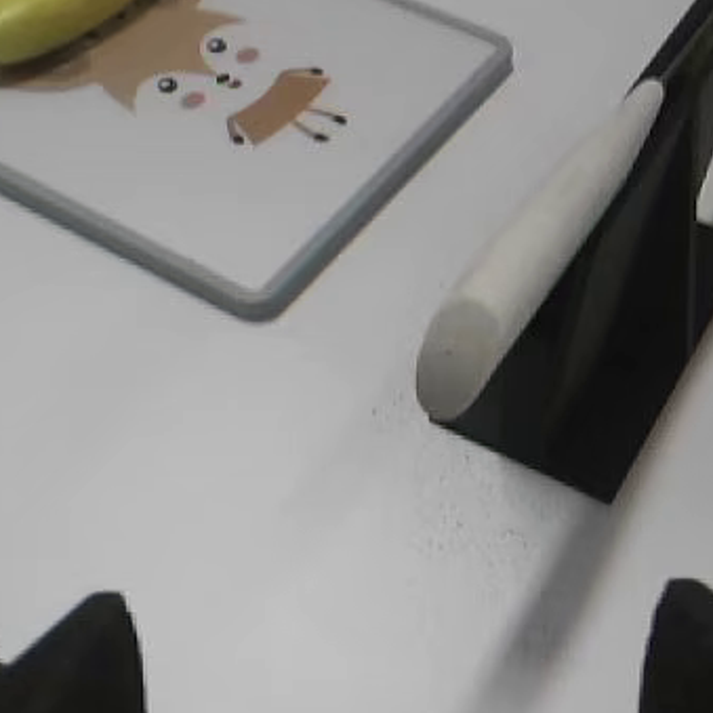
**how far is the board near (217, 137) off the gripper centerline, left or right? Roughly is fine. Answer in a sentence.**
I need to move sideways to line up with the board near (217, 137), and the move is 8 cm to the left.

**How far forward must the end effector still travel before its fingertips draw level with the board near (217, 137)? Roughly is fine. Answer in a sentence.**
Counting only the direction the gripper points, the board near (217, 137) is ahead of the jaw tips by 40 cm.

